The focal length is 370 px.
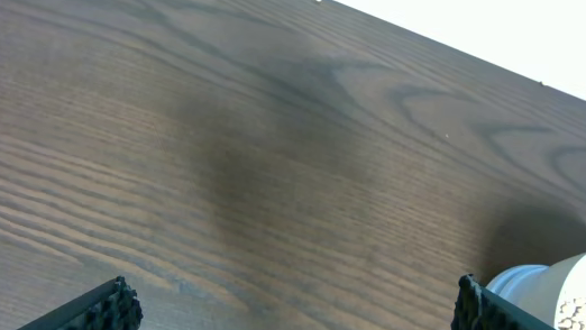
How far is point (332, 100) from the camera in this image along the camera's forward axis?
382mm

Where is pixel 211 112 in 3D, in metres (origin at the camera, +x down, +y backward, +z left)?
(-0.049, -0.349, 0.077)

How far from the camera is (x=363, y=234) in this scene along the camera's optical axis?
0.337 metres

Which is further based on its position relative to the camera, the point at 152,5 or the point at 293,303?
the point at 152,5

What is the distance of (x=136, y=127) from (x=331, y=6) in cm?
25.7

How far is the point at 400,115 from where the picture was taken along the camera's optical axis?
1.289 ft

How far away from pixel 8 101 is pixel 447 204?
1.360ft

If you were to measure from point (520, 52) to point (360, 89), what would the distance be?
0.670ft

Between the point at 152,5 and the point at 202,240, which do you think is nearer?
the point at 202,240

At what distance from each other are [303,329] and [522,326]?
253 millimetres

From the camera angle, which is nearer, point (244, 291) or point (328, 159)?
point (244, 291)

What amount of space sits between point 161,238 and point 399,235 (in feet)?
0.705

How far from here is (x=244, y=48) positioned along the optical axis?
0.382 meters

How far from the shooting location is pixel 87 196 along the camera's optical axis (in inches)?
11.83

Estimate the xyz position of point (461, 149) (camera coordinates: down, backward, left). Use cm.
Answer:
(-1.6, -39.4, -18.5)

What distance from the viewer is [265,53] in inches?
15.16

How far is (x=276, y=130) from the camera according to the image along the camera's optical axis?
0.356m

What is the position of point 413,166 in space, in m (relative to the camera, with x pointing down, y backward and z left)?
(0.002, -0.374, -0.125)

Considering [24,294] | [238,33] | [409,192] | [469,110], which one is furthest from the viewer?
[469,110]

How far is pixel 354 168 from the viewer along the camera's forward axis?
359 millimetres

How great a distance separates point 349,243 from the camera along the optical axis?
332 mm

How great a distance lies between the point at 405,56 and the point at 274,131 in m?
0.189

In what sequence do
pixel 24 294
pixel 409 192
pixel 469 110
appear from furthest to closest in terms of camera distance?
pixel 469 110 > pixel 409 192 > pixel 24 294
